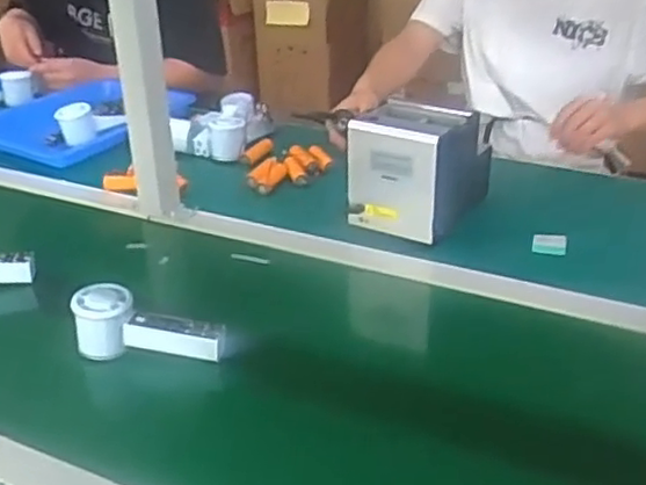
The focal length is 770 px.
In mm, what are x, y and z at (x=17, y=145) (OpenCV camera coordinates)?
(-498, -158, 1272)

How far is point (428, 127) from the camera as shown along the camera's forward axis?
0.953m

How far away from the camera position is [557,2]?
1.407 metres

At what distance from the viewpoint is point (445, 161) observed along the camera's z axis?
0.910 m

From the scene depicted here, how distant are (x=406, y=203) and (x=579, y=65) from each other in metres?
0.707

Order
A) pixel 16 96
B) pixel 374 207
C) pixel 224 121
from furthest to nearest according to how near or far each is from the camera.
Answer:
pixel 16 96 → pixel 224 121 → pixel 374 207

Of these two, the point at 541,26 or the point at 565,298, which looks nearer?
the point at 565,298

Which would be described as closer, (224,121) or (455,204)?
(455,204)

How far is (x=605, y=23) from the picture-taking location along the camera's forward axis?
1.376m

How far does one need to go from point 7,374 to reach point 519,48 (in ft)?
3.645

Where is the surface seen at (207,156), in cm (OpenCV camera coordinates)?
(-18.2, -13.6, 121.1)

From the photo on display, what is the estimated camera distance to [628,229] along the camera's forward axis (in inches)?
36.87

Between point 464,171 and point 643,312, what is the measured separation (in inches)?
11.45

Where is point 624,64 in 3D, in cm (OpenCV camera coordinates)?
(55.4, -32.7, 139.3)

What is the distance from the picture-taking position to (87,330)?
76.4 cm

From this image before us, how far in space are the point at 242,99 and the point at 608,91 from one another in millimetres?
690

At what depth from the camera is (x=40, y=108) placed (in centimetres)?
135.4

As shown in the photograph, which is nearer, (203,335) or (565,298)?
(203,335)

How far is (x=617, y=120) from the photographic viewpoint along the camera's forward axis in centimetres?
112.4

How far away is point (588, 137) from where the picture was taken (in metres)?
1.118

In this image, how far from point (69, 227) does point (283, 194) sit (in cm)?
44.4

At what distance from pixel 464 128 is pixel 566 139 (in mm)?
277

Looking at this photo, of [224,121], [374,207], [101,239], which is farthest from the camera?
[101,239]
